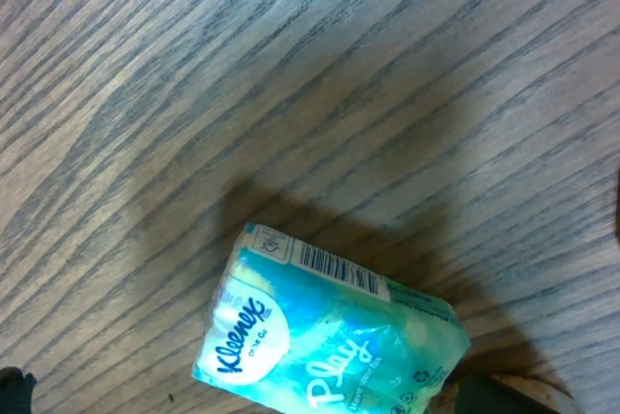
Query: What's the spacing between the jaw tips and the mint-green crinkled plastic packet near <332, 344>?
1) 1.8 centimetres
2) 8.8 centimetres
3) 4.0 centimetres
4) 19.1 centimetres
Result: 3
